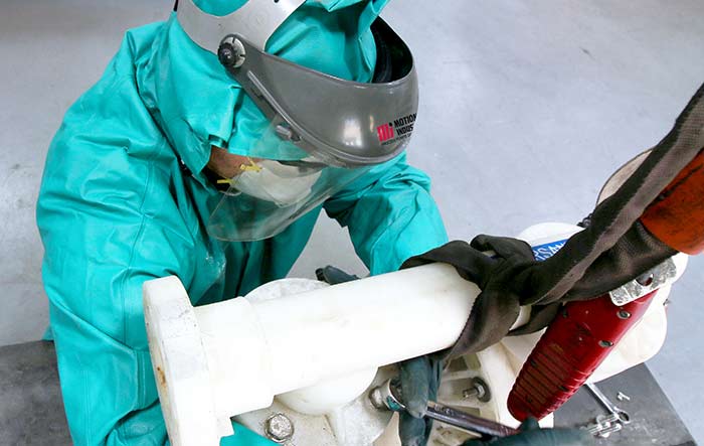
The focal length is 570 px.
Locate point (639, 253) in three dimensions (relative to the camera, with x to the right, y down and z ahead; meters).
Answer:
(0.21, 0.02, 0.41)

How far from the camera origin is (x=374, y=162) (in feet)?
2.77

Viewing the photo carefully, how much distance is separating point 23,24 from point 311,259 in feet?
4.87

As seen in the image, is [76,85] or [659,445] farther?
[76,85]

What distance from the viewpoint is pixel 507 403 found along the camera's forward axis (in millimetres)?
616

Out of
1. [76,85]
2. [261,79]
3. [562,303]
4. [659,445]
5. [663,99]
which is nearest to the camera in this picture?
[562,303]

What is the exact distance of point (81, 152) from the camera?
0.88m

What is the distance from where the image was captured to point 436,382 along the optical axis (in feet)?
1.93

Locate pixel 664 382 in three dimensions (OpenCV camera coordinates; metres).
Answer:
(0.85, 0.43, 1.53)

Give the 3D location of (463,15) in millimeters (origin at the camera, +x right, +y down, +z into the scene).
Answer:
(510, -951, 2600)

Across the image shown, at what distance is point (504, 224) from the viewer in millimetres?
1813

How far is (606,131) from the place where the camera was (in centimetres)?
214

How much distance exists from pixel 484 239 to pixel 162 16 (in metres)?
2.08

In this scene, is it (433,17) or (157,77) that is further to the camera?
(433,17)

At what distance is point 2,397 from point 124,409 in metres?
0.45

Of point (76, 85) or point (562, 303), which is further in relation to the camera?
point (76, 85)

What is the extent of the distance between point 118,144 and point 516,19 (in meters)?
2.25

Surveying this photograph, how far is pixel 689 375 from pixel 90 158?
1.58 meters

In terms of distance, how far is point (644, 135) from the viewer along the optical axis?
7.03ft

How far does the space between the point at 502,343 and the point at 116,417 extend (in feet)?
1.73

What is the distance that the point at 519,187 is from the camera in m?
1.92

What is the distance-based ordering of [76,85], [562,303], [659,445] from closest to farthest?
[562,303]
[659,445]
[76,85]

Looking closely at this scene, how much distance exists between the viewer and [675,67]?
249 centimetres
